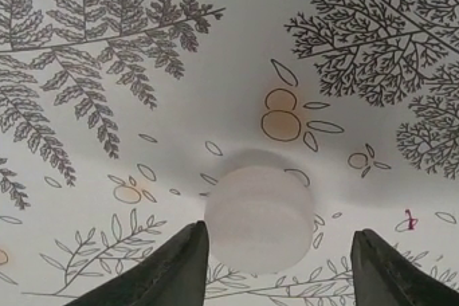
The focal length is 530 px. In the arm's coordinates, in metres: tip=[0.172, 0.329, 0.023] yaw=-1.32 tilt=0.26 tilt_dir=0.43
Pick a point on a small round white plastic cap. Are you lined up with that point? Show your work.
Small round white plastic cap: pixel (259, 211)
Going straight down, the gripper lands at: (278, 236)
Offset right in the picture ~ -0.005 m
Offset up in the picture ~ 0.009 m
Picture right, in the arm's axes = (cos(yaw), sin(yaw)) = (cos(-1.32), sin(-1.32)) = (0.248, -0.969)
Picture up, in the arm's axes = (-sin(yaw), cos(yaw)) = (0.969, 0.248)
Move = offset right * picture right + offset up * picture up = -0.005 * (0.248, -0.969) + 0.009 * (0.969, 0.248) = (0.007, 0.007) m
Target = tip + move = (0.172, 0.329) + (0.007, 0.007) = (0.179, 0.336) m
Length of the move = sqrt(0.007**2 + 0.007**2) = 0.010 m
Lined up (within 0.02 m)? 0.010 < 0.02, so yes
